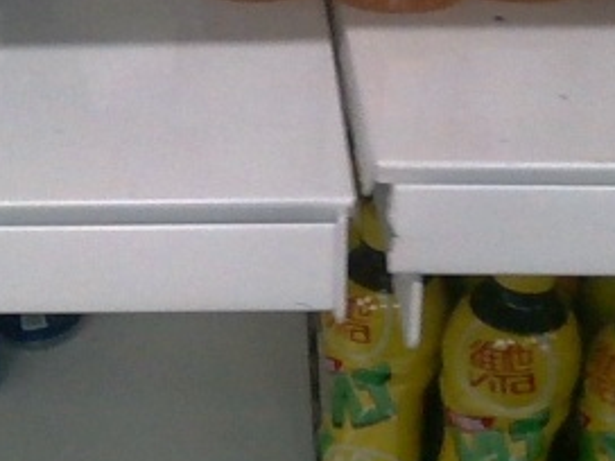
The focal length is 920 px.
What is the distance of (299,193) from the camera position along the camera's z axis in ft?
0.98

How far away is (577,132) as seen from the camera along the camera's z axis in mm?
315

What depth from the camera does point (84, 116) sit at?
0.35 m

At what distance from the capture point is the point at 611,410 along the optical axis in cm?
43.4

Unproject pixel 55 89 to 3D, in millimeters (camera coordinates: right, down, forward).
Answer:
(-103, -58, 365)

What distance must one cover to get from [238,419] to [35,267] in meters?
0.34

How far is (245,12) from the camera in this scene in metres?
0.43

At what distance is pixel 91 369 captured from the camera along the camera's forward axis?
2.151ft

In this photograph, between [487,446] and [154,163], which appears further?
[487,446]

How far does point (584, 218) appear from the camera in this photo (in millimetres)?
294

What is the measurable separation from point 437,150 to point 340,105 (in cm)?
6.7

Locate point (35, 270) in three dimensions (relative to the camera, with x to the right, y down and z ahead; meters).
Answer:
(-0.090, 0.013, 0.297)

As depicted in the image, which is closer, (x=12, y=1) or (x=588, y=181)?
(x=588, y=181)

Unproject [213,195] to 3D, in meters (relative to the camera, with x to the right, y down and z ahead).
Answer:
(-0.031, -0.012, 0.296)

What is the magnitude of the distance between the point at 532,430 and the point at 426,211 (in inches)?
8.23

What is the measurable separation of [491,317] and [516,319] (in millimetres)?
12

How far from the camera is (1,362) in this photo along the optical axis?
0.66 m

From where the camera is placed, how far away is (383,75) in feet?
1.15

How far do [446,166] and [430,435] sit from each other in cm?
27.5
